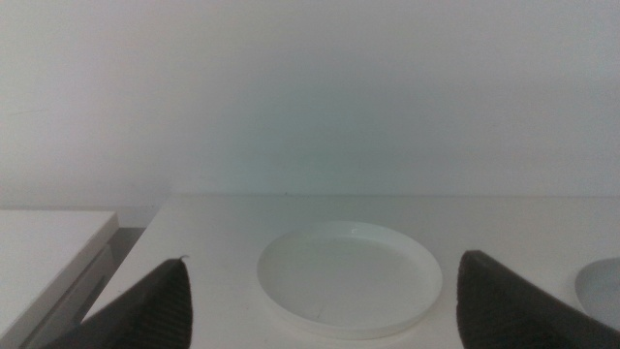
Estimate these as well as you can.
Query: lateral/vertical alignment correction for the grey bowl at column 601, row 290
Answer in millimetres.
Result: 289 to the right and 194 down
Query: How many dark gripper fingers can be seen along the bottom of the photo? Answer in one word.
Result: Two
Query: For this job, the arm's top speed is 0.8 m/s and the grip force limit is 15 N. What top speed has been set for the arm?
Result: 0.8 m/s
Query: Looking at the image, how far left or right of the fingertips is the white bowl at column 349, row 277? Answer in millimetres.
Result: 38 to the right
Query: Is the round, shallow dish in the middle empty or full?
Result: The round dish looks empty.
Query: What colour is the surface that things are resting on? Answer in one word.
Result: White
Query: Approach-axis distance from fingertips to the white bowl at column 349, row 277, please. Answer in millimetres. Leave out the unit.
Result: 292
